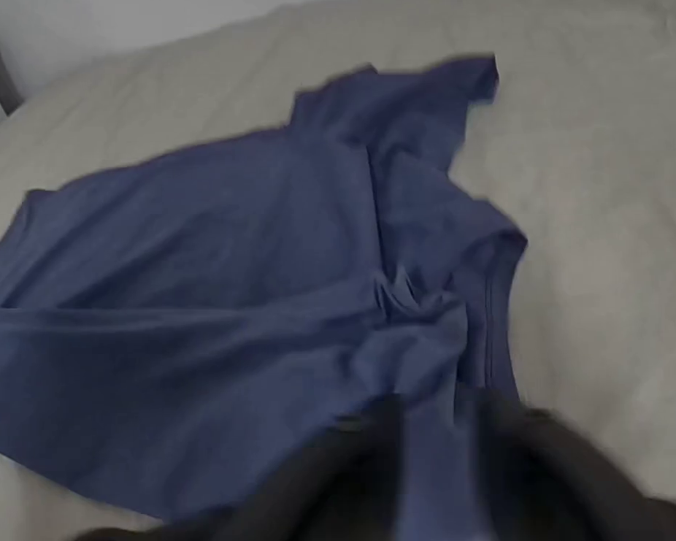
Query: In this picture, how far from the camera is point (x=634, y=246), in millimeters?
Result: About 221 mm.
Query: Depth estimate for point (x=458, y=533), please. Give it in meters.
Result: Looks like 0.160 m.
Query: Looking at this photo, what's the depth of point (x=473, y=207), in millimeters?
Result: Its depth is about 254 mm.
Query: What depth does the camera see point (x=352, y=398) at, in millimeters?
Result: Somewhere near 222 mm.
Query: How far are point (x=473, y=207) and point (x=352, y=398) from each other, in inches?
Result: Roughly 5.5 in.
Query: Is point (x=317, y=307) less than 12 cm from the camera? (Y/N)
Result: N
